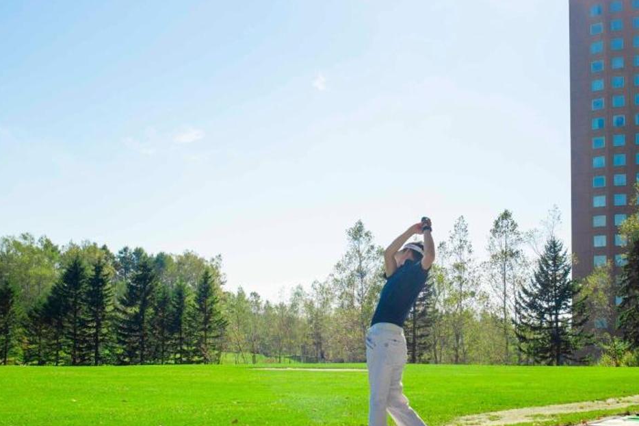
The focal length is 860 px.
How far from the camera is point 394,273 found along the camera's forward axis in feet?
32.3

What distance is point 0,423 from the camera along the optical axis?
52.6ft

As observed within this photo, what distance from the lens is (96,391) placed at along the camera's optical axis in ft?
93.5

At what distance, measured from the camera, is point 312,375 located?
147 feet

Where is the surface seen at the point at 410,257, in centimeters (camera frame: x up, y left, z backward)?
(-50, -106, -983)

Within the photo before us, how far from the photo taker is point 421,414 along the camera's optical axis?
1795 cm

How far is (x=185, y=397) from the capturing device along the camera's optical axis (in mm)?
24897

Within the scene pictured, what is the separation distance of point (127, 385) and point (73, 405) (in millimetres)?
12190

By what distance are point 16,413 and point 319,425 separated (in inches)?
270

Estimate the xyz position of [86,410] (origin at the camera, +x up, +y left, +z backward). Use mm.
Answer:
(-4338, 5096, -19674)

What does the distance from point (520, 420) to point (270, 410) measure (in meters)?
5.59

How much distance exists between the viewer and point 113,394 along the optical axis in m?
26.8

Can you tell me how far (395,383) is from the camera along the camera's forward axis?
966 cm

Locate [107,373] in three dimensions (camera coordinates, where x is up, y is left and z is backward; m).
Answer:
(-8.58, 11.27, -47.74)

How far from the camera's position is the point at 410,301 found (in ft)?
31.5
